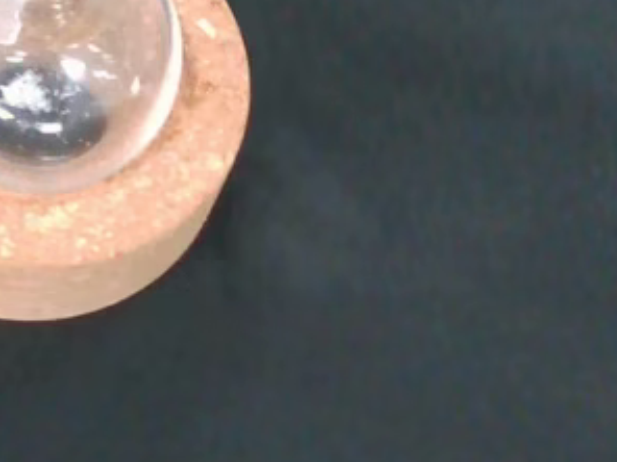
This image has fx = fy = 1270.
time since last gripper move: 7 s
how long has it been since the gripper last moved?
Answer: it's been 7 seconds since the gripper last moved.
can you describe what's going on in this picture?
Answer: a tan, cork-like ring with something clear and rounded sitting in it is partly in view at the upper left. the rest of the picture is a plain, dark surface with nothing else on it.
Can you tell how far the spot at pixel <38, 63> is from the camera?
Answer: approximately 20.8cm
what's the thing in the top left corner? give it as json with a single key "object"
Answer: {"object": "clear rounded glass-like item in a tan cork-like ring"}
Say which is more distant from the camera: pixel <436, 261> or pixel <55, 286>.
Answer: pixel <436, 261>
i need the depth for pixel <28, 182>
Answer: approximately 21.6cm
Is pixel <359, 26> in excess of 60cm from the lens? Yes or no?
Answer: no
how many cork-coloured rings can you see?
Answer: just one
